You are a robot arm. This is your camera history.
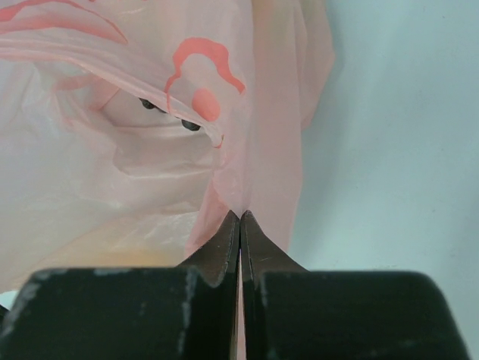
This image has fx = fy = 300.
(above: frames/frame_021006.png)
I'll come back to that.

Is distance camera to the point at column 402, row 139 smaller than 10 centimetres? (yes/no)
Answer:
no
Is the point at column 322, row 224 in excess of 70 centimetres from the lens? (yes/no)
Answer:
no
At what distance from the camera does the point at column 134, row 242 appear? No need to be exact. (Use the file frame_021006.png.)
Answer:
35 centimetres
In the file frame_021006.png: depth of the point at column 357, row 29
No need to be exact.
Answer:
32 centimetres
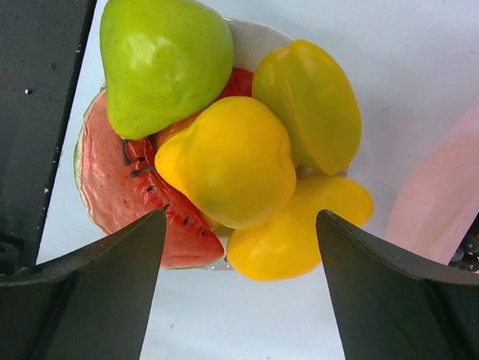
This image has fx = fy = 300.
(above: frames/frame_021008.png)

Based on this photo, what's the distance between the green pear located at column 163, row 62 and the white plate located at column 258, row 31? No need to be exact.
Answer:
9 centimetres
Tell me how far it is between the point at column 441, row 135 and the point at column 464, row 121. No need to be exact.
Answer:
2 centimetres
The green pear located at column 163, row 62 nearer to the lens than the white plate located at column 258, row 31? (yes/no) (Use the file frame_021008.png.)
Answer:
yes
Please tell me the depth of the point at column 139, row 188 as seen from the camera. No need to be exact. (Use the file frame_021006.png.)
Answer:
36 centimetres
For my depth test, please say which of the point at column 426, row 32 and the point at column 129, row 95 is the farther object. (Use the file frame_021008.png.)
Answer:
the point at column 426, row 32
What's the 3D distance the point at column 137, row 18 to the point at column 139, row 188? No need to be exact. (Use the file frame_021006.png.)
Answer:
18 centimetres
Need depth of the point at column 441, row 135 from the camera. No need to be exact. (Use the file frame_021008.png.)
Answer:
27 centimetres
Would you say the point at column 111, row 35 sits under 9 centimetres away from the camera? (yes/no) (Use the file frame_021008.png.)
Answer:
no
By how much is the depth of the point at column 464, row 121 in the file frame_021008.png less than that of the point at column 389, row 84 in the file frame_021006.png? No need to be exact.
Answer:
4 centimetres
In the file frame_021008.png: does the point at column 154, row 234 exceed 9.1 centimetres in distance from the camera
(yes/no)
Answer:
yes
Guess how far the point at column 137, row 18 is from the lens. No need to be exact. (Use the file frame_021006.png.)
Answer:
29 centimetres
